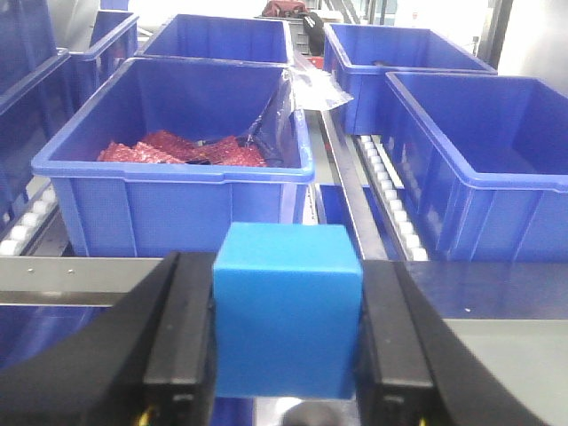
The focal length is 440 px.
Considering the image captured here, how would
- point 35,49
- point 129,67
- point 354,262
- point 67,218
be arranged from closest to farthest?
point 354,262 < point 67,218 < point 35,49 < point 129,67

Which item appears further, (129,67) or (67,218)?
(129,67)

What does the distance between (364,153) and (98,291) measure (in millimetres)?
636

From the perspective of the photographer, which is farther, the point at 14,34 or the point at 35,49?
the point at 35,49

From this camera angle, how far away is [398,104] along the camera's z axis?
35.25 inches

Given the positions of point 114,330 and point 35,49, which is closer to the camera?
point 114,330

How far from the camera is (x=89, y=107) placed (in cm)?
70.6

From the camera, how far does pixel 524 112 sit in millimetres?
994

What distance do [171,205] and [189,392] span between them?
1.708ft

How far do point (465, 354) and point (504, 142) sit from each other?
1.087 m

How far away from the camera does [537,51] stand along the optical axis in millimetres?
1188

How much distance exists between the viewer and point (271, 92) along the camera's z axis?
38.40 inches

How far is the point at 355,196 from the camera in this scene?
0.787m

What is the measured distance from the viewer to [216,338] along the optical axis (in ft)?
0.334

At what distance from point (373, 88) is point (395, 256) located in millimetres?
436

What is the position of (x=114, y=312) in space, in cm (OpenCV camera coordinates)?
(-3.3, 2.4, 8.9)

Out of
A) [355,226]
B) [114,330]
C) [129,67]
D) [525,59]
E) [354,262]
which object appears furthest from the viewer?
[525,59]

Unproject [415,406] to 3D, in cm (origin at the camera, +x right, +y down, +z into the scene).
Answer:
(2.4, 3.6, 7.5)

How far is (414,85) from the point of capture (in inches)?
38.04

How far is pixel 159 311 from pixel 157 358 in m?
0.012

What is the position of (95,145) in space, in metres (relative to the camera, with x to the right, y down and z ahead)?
(-0.291, -0.081, 0.708)

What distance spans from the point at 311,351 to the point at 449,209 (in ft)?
1.936

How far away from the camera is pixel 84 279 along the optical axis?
644 mm
